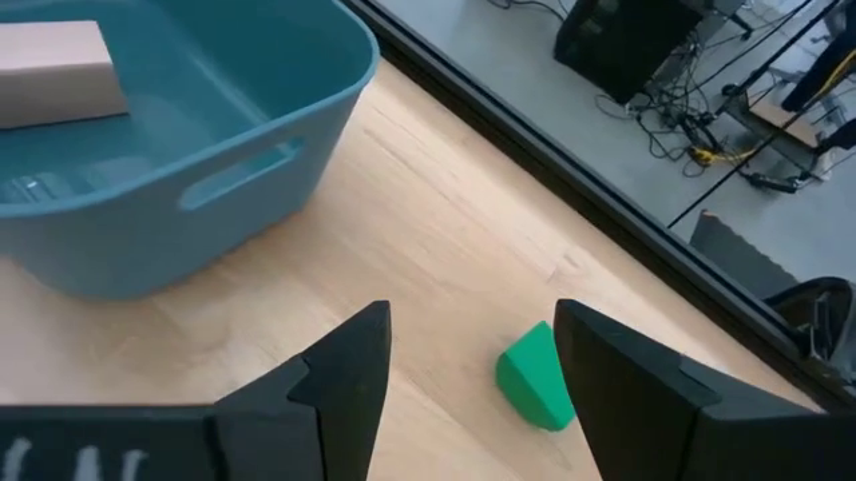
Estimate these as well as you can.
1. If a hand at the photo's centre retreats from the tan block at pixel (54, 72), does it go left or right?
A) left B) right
B
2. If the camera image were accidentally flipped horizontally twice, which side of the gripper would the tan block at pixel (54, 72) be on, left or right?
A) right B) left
B
